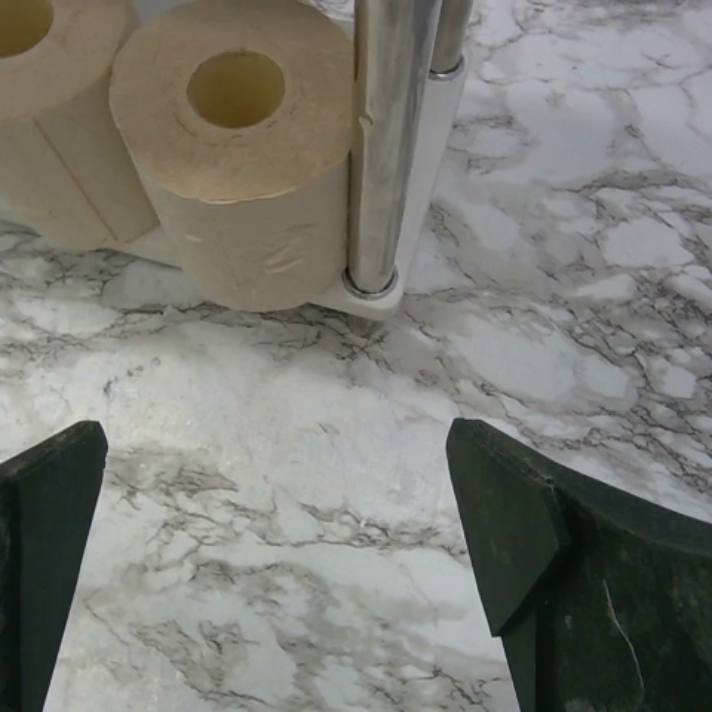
if the hand moves 10 inches straight ahead, does it still fall short of the tan roll at (232, 89)
(yes/no)
No

Left or right of the claw is the tan roll at (232, 89)?
left

From the wrist camera view, how far is the marble from the fingertips (inches)? Number only.
8.7

